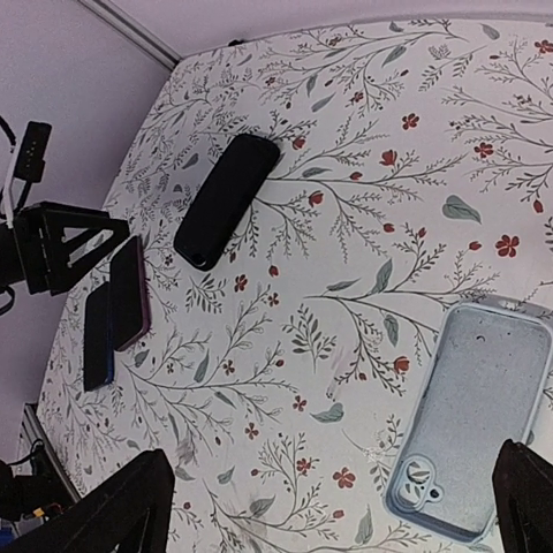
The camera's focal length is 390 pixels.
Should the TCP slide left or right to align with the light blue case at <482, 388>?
Relative to the gripper, the light blue case at <482, 388> is on the right.
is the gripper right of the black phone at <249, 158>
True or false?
True
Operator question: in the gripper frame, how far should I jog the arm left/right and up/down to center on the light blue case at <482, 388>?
In the end effector's frame, pointing the fingers straight at the light blue case at <482, 388> calls for a shift of 9.8 cm right and 7.7 cm down.
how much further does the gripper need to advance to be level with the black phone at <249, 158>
Only counting the approach direction, the black phone at <249, 158> is forward of the fingertip plane by 34.3 cm.
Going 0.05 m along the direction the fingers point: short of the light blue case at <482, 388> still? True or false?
True
